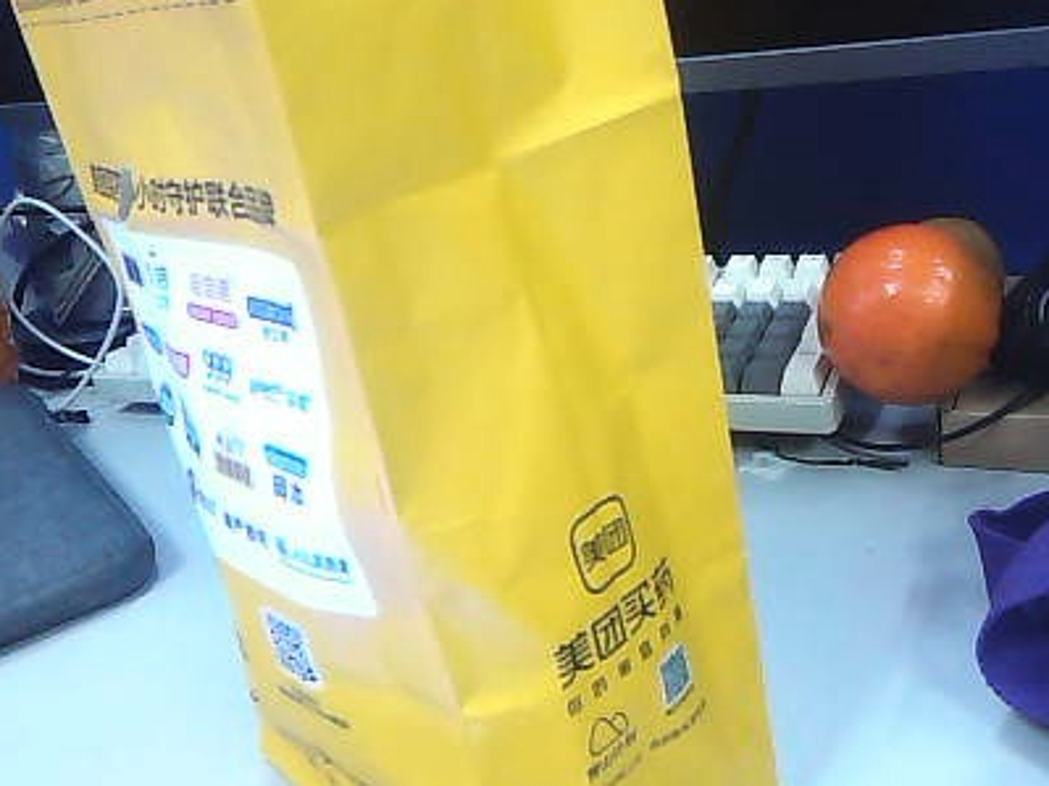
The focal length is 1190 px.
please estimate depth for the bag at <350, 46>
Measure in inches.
approximately 8.6 in
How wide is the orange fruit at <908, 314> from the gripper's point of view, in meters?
approximately 0.075 m
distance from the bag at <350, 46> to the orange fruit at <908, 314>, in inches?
approximately 13.4 in
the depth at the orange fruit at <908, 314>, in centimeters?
approximately 50.4 cm
